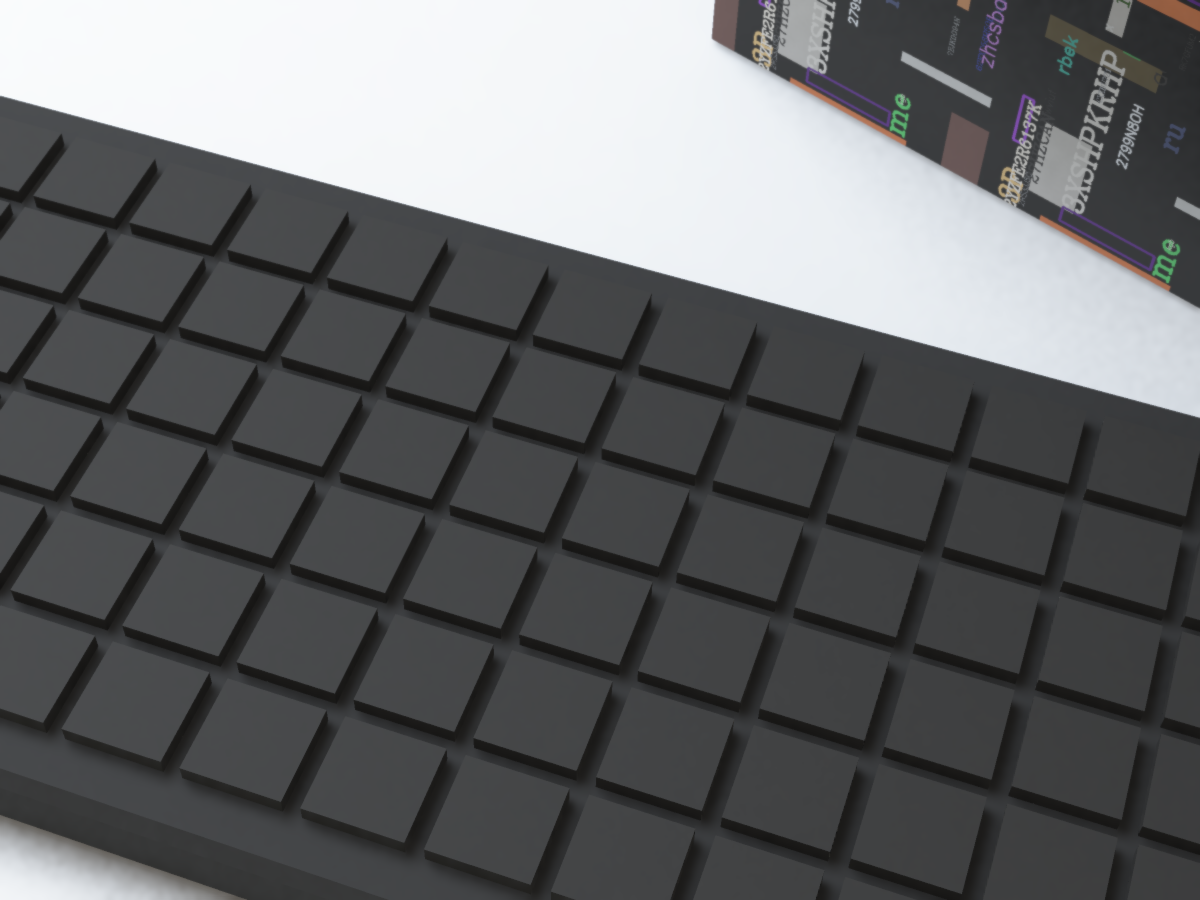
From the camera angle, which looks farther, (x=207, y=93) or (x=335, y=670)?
(x=207, y=93)

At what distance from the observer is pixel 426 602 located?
0.311 m

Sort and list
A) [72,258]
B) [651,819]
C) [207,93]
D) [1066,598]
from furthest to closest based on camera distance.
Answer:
[207,93] > [72,258] > [1066,598] > [651,819]

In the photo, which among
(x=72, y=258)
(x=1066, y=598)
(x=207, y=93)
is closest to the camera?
(x=1066, y=598)

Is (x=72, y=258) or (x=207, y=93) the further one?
(x=207, y=93)

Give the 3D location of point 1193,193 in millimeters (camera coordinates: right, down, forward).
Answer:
(104, -45, 357)

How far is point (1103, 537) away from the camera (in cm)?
32.1

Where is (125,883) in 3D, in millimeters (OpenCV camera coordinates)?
(-70, 64, 300)

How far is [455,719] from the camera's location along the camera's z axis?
299mm

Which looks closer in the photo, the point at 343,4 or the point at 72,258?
the point at 72,258

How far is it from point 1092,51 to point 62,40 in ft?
0.671

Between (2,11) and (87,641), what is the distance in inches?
6.70

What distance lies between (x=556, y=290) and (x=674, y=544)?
0.055 m

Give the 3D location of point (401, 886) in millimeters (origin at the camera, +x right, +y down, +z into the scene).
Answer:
(-28, 61, 286)

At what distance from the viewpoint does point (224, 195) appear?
14.31 inches

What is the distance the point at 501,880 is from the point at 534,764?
19mm

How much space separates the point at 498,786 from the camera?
0.292 m

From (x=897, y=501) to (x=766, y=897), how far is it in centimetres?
7.3

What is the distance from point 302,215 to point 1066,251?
142mm

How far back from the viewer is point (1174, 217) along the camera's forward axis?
0.363 m

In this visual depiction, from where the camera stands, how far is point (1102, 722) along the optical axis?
301mm

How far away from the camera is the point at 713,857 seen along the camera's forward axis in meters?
0.286

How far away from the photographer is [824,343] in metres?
0.345
